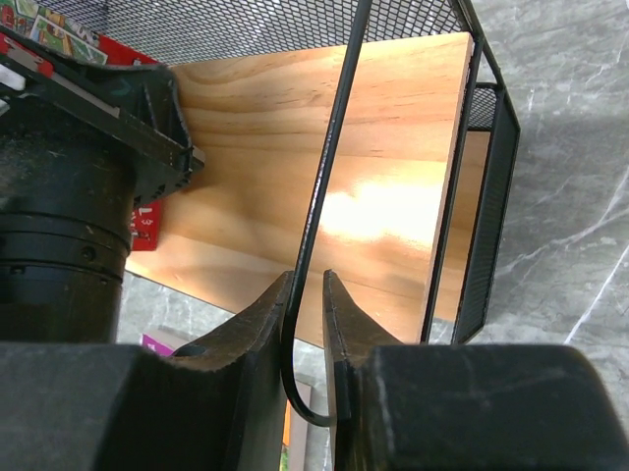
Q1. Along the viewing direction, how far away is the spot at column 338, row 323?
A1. 9.2 cm.

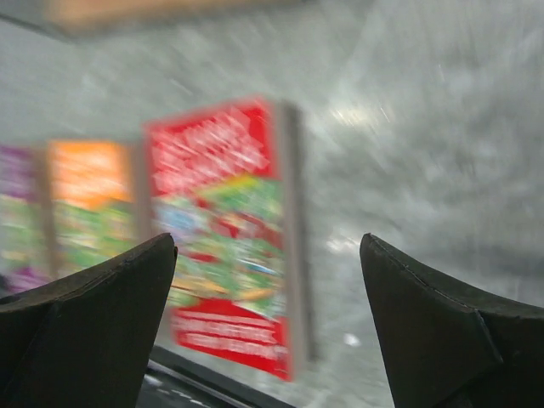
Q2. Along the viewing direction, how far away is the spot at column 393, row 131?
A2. 20.1 cm.

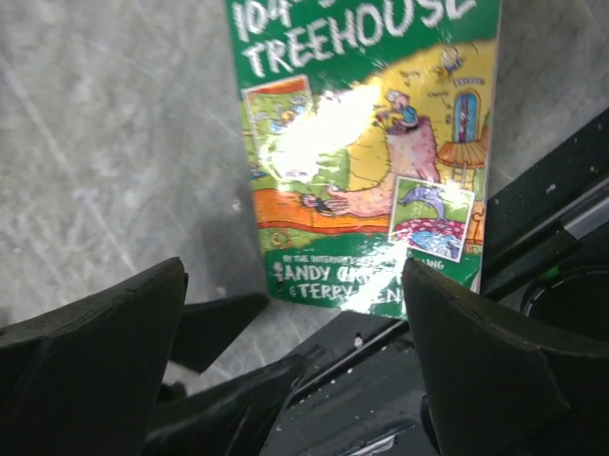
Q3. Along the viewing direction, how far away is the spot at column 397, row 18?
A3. 16.7 cm.

